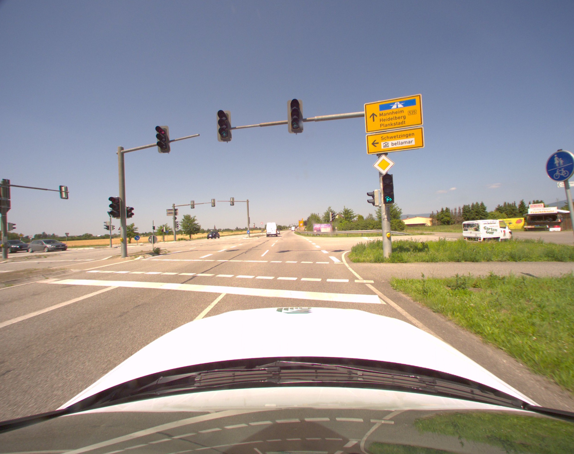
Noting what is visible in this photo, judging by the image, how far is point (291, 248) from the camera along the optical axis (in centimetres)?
1475

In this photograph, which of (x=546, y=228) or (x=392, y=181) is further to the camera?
(x=546, y=228)

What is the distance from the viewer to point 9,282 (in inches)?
253

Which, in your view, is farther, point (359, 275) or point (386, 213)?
point (386, 213)

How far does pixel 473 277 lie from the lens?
202 inches

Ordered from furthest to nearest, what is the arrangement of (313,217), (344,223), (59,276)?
(313,217) > (344,223) > (59,276)

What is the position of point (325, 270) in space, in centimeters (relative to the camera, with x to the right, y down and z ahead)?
(117, 149, 733)

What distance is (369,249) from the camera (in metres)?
11.8

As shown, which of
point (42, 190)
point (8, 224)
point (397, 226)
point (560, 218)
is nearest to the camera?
point (8, 224)

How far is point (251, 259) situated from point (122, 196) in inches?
335

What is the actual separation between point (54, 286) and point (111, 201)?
6.83 meters

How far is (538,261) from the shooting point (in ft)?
24.6

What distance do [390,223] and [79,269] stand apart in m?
38.7

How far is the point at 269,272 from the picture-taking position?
707 cm

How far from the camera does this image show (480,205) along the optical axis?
75.2 meters

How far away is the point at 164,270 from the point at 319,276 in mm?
6027

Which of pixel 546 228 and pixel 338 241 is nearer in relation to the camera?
pixel 338 241

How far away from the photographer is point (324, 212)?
57.9 m

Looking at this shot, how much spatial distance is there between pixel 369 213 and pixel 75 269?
53656 millimetres

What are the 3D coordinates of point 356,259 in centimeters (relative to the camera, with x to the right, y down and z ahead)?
(268, 137, 876)

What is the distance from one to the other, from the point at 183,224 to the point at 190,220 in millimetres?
2841

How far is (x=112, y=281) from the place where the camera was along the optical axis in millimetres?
6510

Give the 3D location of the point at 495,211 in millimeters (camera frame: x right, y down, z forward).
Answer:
(70969, -4993, 74668)
